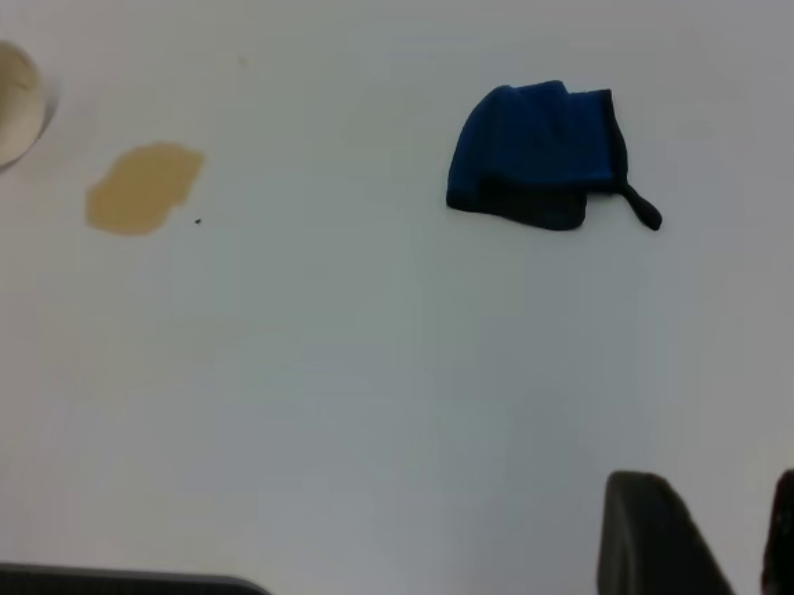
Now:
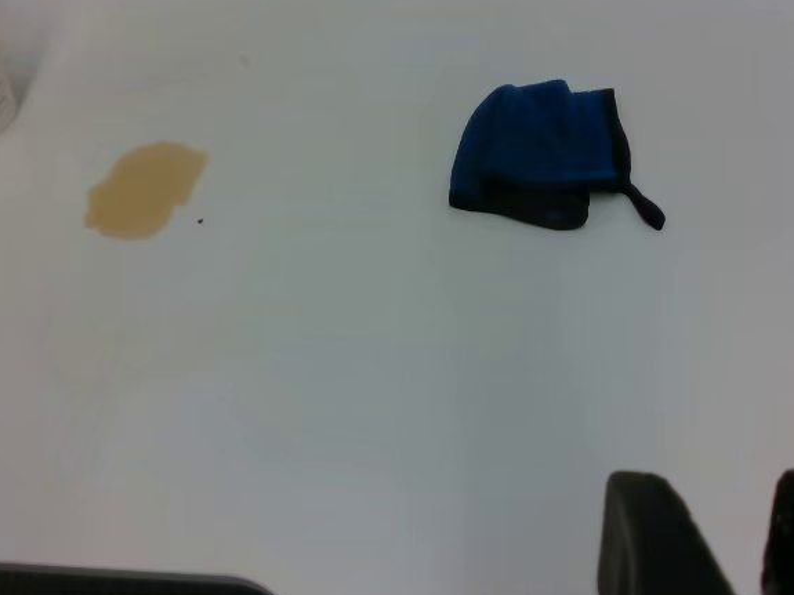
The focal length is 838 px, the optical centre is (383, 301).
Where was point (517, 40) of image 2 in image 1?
[514, 42]
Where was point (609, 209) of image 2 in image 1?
[606, 209]
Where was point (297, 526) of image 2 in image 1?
[295, 526]
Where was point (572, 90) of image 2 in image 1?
[569, 91]
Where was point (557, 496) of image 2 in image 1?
[554, 496]
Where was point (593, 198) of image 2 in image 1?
[590, 198]
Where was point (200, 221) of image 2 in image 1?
[198, 221]
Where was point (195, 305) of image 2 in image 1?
[192, 305]
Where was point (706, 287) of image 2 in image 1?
[703, 288]
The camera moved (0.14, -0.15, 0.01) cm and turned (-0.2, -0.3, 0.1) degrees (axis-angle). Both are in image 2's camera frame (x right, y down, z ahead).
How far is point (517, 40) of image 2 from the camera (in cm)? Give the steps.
Match in image 1: (514, 42)
Lens distortion: small
With the camera's turn undone = (514, 42) rotated by (0.2, 0.3, -0.1) degrees = (518, 38)
Shift in y = 38 - 40 = -2 px, too small to triangulate
Estimated depth ≈ 69.5 cm
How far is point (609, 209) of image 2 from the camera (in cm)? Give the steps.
Match in image 1: (606, 209)
Lens distortion: small
With the camera's turn undone = (606, 209) rotated by (0.2, 0.3, -0.1) degrees = (611, 206)
Shift in y = 206 - 209 = -3 px, too small to triangulate
Estimated depth ≈ 59.8 cm
